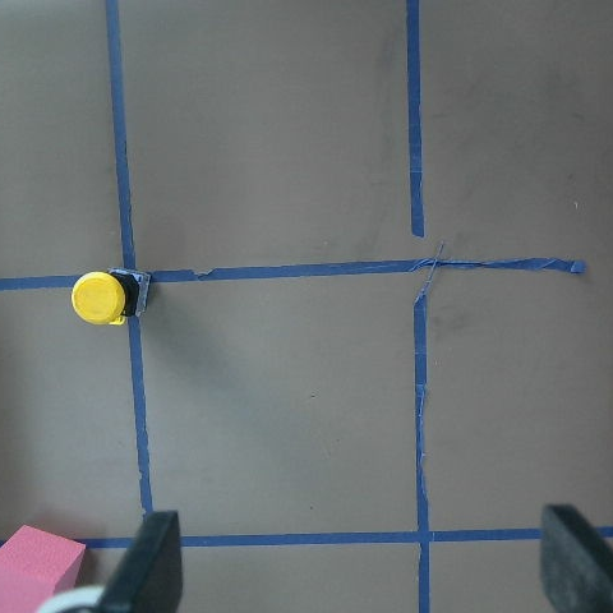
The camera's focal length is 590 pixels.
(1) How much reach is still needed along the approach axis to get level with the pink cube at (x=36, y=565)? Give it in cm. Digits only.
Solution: 30.6
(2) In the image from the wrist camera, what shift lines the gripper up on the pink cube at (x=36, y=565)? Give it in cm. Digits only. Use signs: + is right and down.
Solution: -24.3, 18.7
